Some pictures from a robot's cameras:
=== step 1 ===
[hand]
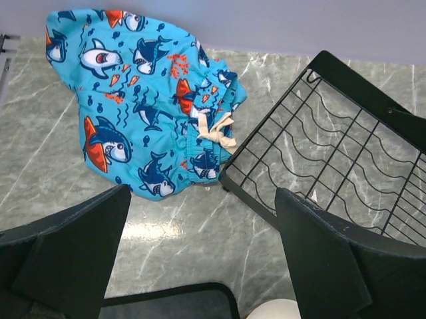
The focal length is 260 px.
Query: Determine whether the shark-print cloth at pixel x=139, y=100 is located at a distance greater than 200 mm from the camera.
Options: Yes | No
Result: Yes
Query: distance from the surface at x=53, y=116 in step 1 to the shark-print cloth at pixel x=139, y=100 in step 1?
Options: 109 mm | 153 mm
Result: 153 mm
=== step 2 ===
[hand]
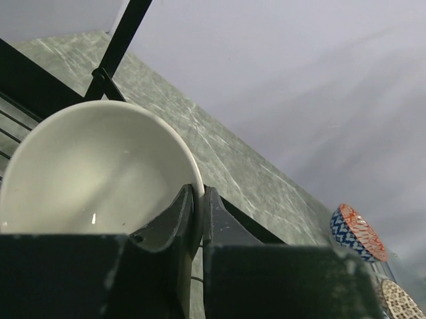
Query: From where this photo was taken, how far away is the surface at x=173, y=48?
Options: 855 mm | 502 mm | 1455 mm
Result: 502 mm
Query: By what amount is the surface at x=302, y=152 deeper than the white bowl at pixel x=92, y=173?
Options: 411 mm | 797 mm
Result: 411 mm
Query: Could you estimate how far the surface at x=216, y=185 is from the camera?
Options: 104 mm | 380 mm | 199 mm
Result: 380 mm
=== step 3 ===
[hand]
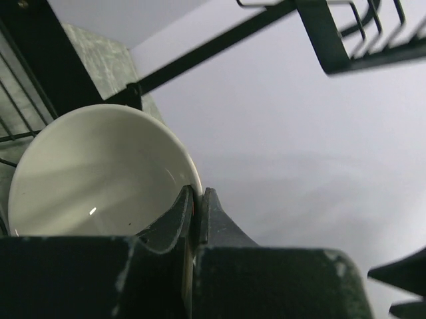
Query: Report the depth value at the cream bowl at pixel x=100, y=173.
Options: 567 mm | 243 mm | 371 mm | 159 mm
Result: 159 mm
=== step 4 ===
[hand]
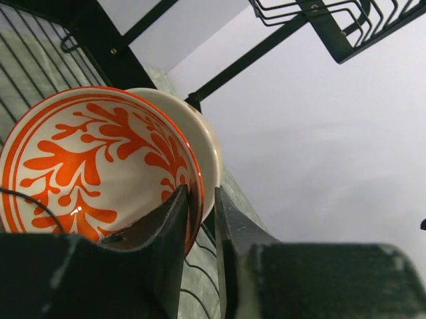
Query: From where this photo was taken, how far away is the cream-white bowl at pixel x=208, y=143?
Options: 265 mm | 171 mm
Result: 171 mm
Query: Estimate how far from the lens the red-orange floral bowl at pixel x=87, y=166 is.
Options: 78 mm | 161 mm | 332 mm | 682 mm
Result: 161 mm
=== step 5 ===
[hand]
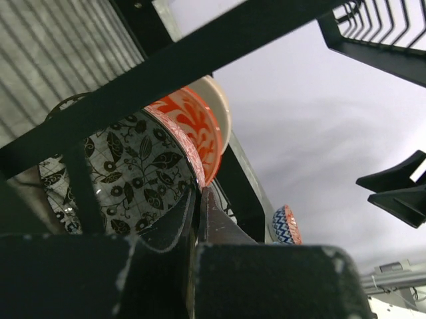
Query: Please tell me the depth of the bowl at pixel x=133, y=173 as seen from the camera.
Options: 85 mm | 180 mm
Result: 180 mm
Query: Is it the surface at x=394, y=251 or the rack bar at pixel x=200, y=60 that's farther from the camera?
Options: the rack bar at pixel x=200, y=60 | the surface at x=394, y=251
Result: the surface at x=394, y=251
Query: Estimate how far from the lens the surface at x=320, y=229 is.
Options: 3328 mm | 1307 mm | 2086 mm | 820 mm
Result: 820 mm
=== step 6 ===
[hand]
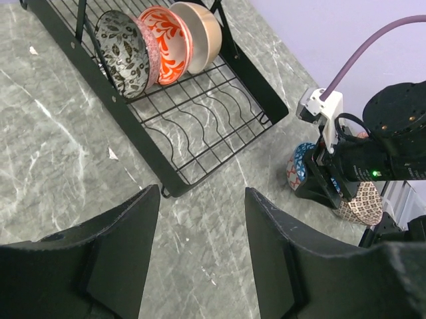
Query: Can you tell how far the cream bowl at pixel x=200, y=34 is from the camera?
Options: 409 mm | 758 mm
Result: 409 mm
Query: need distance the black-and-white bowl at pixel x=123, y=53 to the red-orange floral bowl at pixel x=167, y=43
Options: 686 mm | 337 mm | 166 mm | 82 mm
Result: 82 mm
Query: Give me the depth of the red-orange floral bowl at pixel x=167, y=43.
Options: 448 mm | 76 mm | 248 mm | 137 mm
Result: 448 mm
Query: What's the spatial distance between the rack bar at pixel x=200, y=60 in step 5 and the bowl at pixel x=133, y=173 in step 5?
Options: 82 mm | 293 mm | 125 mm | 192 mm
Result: 125 mm
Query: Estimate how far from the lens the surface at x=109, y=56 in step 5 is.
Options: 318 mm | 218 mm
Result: 318 mm
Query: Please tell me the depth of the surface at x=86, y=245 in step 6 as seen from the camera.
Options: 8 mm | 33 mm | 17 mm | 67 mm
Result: 67 mm
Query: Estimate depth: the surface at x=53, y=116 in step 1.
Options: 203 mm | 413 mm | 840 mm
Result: 413 mm
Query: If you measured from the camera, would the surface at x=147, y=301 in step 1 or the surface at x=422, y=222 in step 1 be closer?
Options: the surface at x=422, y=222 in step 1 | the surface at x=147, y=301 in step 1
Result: the surface at x=147, y=301 in step 1
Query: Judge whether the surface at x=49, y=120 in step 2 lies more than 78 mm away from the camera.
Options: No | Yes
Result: Yes
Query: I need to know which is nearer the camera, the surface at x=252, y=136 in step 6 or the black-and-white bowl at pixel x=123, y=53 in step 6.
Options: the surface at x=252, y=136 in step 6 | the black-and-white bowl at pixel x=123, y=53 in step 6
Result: the black-and-white bowl at pixel x=123, y=53 in step 6
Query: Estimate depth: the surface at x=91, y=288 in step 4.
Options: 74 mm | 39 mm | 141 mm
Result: 39 mm
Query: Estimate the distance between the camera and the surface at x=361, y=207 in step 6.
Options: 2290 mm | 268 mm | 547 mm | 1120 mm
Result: 547 mm
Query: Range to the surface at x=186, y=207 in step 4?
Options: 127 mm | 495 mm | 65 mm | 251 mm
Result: 127 mm
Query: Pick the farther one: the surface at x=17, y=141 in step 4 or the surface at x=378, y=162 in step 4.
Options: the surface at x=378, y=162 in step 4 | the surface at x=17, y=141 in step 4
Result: the surface at x=378, y=162 in step 4
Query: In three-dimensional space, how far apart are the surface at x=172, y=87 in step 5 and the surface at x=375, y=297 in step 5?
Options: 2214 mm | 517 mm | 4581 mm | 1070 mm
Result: 1070 mm
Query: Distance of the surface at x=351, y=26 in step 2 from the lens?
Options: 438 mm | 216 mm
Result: 438 mm
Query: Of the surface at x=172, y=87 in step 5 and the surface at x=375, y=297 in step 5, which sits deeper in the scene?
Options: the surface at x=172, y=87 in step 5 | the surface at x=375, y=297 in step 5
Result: the surface at x=375, y=297 in step 5
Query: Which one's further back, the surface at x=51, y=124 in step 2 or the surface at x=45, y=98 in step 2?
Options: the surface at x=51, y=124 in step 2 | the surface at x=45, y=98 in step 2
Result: the surface at x=45, y=98 in step 2
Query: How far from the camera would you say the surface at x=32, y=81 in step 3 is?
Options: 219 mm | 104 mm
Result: 219 mm
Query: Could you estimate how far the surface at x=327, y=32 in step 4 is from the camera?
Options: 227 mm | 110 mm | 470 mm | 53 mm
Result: 227 mm
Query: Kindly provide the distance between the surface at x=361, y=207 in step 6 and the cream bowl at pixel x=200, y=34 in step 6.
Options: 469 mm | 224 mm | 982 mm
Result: 469 mm
